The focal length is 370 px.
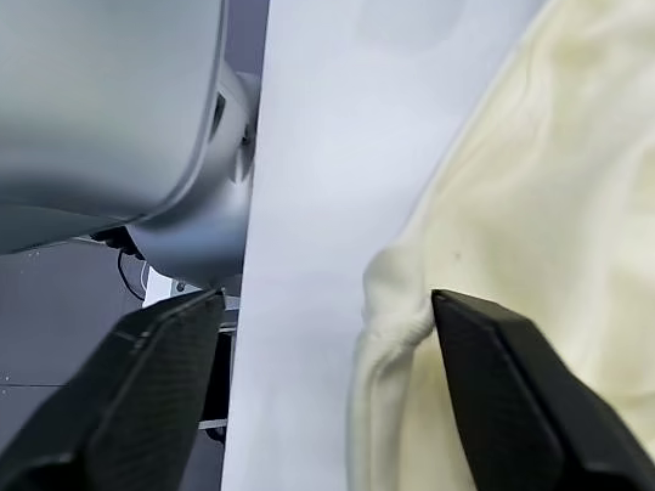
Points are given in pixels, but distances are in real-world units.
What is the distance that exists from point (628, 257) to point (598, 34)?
0.239 ft

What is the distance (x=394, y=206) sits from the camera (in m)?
0.126

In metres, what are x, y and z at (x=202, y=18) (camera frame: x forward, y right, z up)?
(0.125, -0.040, 0.072)

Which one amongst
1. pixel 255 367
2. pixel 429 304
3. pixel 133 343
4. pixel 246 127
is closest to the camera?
pixel 133 343

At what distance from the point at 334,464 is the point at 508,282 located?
0.234 ft

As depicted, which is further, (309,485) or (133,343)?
(309,485)

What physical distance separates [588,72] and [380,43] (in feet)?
0.246

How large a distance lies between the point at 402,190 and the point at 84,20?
9.4 cm

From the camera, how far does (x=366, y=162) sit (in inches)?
5.41

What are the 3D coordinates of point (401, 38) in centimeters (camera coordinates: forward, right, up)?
(15.1, 2.9, 8.0)

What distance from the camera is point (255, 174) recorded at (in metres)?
0.157

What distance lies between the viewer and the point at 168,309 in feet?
0.256

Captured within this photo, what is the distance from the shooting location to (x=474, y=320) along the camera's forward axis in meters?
0.072

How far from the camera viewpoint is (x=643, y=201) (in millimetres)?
96

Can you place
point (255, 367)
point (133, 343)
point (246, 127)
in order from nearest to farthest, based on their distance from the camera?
point (133, 343) → point (255, 367) → point (246, 127)

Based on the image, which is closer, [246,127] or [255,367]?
[255,367]

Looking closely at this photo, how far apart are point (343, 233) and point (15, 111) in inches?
3.53

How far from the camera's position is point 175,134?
0.363ft

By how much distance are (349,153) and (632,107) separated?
0.085m

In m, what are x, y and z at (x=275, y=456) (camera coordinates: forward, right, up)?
(0.112, -0.016, -0.066)

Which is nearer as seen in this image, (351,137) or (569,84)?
(569,84)

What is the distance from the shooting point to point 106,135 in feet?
0.299

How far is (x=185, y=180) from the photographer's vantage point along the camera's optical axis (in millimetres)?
114
